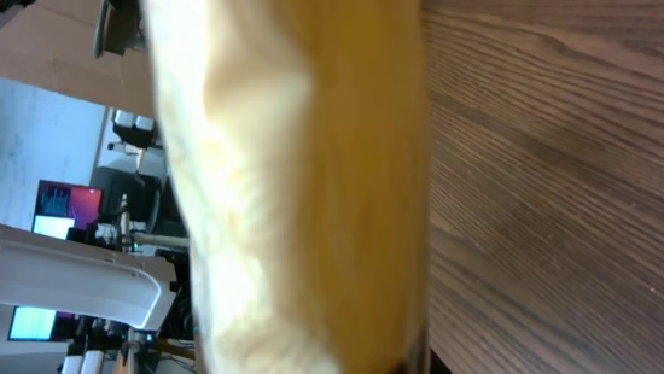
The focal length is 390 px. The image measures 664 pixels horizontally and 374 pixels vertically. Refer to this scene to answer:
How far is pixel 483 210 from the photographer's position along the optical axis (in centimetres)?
29.7

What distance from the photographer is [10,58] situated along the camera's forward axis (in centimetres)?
72.7

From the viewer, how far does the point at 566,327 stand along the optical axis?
0.23 m

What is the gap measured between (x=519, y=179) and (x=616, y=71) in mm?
86

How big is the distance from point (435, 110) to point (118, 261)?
1.099ft

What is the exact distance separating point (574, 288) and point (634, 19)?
0.17 m

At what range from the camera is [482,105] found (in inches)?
12.44

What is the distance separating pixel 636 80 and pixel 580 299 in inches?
5.22

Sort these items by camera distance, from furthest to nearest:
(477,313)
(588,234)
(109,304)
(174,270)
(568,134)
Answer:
(174,270) → (109,304) → (477,313) → (568,134) → (588,234)

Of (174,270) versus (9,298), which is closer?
(9,298)

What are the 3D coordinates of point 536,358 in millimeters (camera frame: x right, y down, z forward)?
(37, 31, 70)

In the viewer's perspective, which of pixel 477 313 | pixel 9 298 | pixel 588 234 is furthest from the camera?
pixel 9 298

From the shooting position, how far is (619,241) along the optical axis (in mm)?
218

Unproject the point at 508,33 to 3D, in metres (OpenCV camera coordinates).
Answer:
(0.140, -0.122, 0.308)

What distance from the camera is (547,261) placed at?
0.25 m

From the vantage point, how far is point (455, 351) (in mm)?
294

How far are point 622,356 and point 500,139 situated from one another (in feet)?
0.52

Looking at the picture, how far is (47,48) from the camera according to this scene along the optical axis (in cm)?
73.4

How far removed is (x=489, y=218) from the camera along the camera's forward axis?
29.1 cm

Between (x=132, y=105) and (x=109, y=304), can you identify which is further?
(x=132, y=105)

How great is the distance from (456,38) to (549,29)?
8.9cm

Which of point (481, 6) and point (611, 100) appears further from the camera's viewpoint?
point (481, 6)

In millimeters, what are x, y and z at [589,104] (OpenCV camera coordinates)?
(163, -52, 246)
